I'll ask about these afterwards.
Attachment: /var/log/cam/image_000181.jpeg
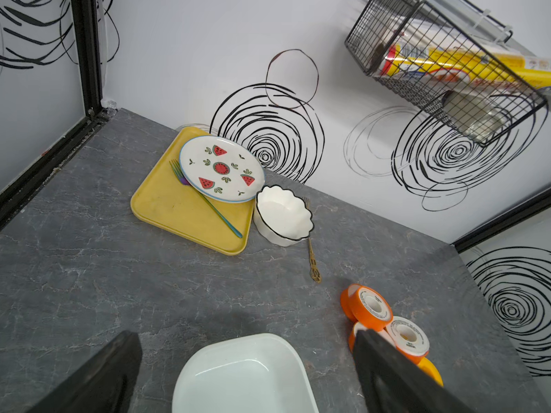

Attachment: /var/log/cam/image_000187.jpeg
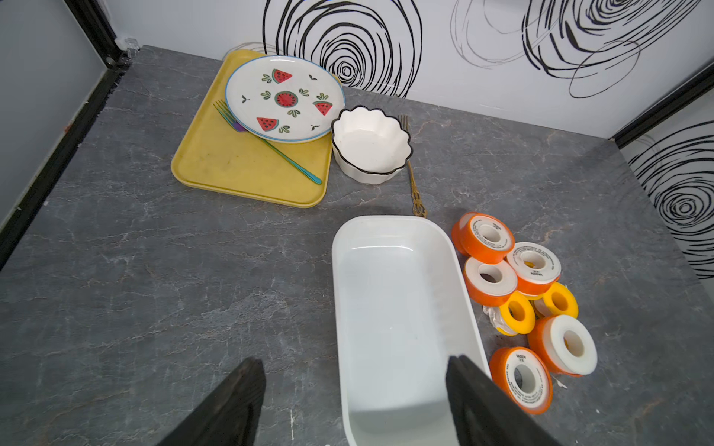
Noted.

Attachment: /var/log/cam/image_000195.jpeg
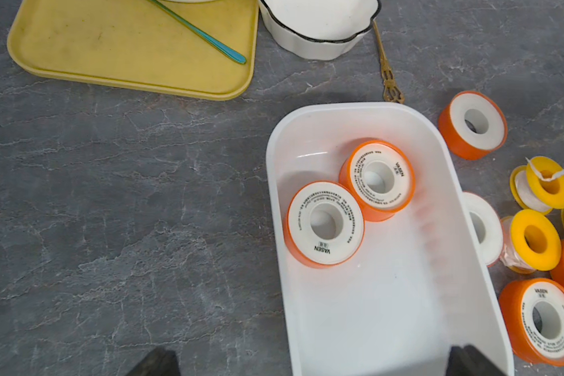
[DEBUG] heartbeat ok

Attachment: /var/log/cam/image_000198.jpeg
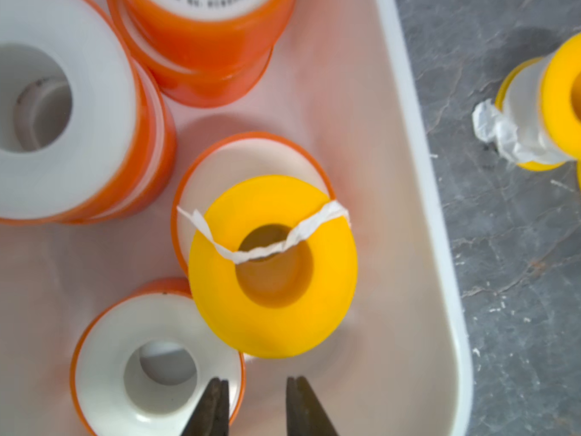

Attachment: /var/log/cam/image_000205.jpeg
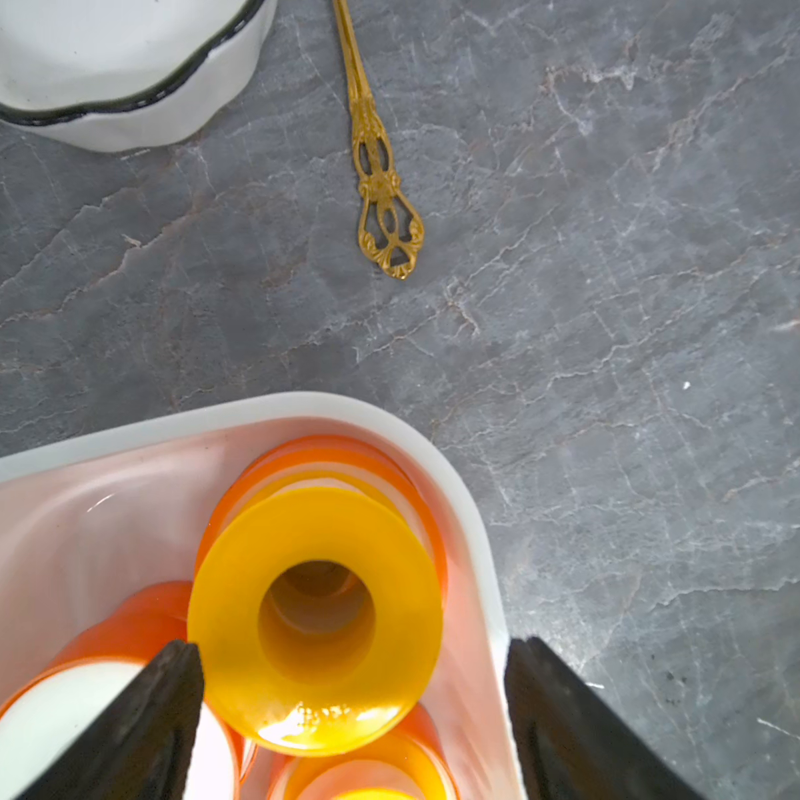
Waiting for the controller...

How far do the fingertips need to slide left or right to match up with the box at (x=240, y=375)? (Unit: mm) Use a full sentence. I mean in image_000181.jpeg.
The left/right gap between the gripper fingers and the box at (x=240, y=375) measures 8 millimetres left.
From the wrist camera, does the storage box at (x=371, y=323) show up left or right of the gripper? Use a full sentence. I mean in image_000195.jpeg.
The storage box at (x=371, y=323) is positioned to the gripper's right.
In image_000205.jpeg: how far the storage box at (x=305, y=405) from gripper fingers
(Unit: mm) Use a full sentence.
The gap between the jaw tips and the storage box at (x=305, y=405) is about 54 millimetres.
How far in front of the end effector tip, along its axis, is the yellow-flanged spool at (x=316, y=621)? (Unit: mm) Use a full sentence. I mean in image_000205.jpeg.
The forward distance from the fingertips along the tool axis to the yellow-flanged spool at (x=316, y=621) is 17 millimetres.
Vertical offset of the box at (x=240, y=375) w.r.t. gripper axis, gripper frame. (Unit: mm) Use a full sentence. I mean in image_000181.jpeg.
Seen from the wrist camera, the box at (x=240, y=375) sits off the gripper axis vertically, at 252 millimetres down.
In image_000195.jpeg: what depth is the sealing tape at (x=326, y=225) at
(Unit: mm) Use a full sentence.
Measured from the camera, the sealing tape at (x=326, y=225) is 303 millimetres away.
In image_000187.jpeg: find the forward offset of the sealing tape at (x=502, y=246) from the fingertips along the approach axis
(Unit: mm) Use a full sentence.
The forward distance from the fingertips along the tool axis to the sealing tape at (x=502, y=246) is 244 millimetres.
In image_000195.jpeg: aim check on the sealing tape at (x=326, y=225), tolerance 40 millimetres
no
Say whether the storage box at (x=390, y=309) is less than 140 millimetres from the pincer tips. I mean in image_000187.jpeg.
no
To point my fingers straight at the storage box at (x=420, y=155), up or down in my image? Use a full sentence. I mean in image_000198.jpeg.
In the camera picture, the vertical way to aim at the storage box at (x=420, y=155) is up.
